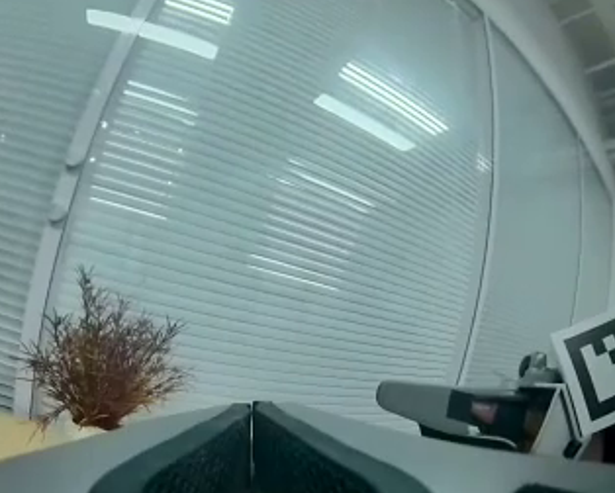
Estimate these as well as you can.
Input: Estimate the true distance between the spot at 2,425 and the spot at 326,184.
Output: Estimated: 0.785 m.
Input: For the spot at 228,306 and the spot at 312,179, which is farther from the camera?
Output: the spot at 312,179
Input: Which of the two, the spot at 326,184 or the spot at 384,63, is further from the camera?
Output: My answer is the spot at 384,63.
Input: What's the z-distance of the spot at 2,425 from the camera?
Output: That's 0.288 m.
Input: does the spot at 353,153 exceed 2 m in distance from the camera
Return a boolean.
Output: false
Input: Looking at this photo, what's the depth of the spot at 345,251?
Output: Around 0.666 m.
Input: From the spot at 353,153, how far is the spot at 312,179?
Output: About 0.134 m apart.
